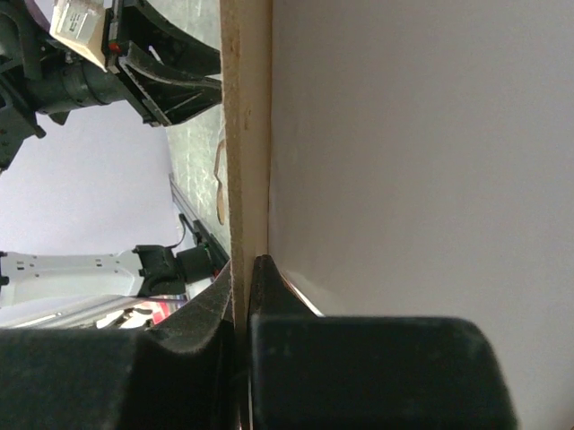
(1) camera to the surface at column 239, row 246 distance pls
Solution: 3.8 inches.
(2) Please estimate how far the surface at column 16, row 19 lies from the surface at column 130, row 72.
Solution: It's about 4.0 inches.
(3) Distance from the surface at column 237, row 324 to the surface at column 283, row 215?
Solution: My estimate is 13.2 inches.
